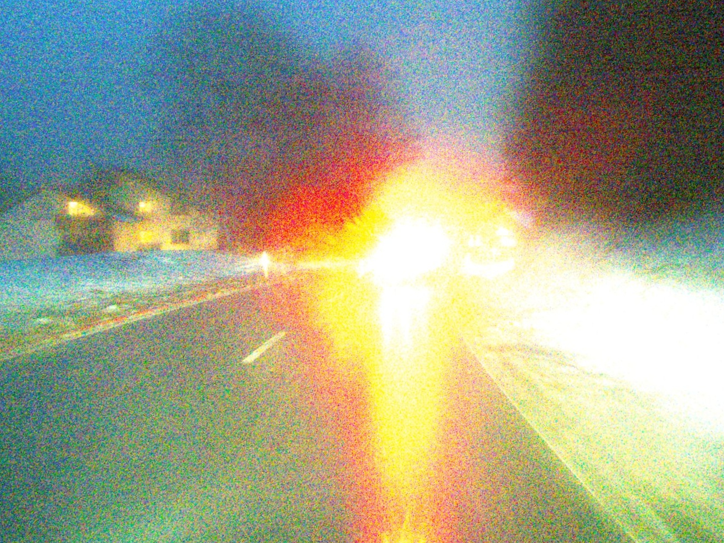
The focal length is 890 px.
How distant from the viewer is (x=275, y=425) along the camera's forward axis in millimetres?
7751

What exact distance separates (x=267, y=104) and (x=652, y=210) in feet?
117

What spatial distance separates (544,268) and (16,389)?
2046 cm

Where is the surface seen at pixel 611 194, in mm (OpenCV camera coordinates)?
(7702, -2269, 27377)

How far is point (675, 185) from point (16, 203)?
71.6 meters

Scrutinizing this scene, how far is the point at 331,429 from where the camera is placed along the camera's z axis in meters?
7.55

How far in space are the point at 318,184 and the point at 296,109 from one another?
4387mm

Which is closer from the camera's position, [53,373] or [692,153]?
[53,373]

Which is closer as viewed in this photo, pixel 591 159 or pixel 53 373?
pixel 53 373

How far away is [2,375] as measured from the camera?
10.3m

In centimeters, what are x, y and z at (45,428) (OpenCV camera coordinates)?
(-262, 123, 748)

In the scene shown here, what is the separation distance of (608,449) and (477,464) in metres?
0.99

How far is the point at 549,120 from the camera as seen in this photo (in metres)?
35.6

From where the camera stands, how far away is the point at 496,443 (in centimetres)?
713

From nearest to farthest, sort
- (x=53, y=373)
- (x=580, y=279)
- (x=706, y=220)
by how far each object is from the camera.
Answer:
1. (x=53, y=373)
2. (x=706, y=220)
3. (x=580, y=279)

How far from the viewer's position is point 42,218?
263 ft

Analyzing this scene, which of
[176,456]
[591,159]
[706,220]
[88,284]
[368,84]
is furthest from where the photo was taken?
[368,84]

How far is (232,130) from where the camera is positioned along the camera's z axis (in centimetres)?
5742

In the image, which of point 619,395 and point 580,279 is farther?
point 580,279

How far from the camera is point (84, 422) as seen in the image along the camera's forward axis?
305 inches

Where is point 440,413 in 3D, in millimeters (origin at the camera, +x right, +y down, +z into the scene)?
(724, 1238, 8247)

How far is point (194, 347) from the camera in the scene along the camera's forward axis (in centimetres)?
1295

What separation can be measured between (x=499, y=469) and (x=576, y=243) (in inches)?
817
